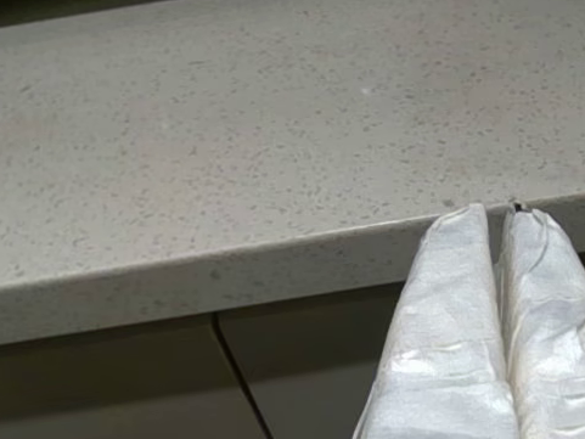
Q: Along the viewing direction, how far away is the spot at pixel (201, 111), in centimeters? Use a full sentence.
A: From the viewpoint of this photo, the spot at pixel (201, 111) is 42.7 cm away.
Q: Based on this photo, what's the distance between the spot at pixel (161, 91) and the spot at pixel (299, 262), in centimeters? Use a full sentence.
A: The real-world distance between the spot at pixel (161, 91) and the spot at pixel (299, 262) is approximately 15.4 cm.
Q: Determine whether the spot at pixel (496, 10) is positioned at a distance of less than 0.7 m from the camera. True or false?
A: True
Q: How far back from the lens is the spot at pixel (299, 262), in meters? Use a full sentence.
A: The range from the camera to the spot at pixel (299, 262) is 0.344 m.
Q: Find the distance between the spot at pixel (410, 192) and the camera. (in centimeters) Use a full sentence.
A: The camera is separated from the spot at pixel (410, 192) by 34.8 cm.
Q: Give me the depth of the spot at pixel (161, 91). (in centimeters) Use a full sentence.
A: Measured from the camera, the spot at pixel (161, 91) is 44.8 cm away.
